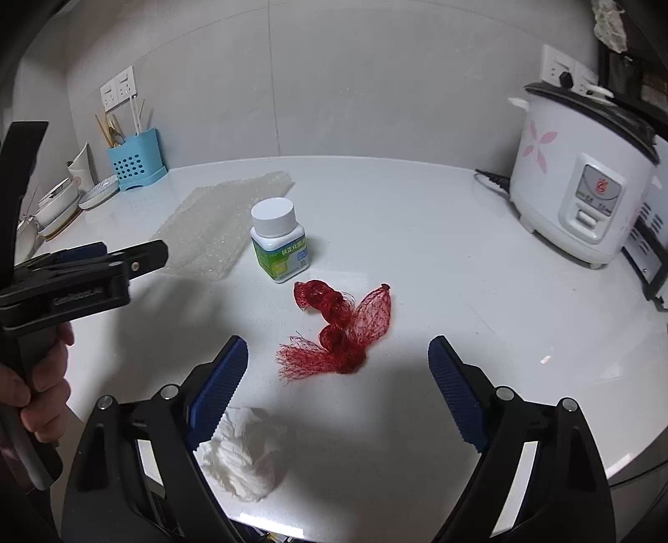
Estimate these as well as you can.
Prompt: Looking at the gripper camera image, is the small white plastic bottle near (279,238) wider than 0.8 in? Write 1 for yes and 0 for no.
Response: 1

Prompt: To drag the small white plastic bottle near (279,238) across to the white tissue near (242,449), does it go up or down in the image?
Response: Down

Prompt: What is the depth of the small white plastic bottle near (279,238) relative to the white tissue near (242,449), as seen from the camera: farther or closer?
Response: Farther

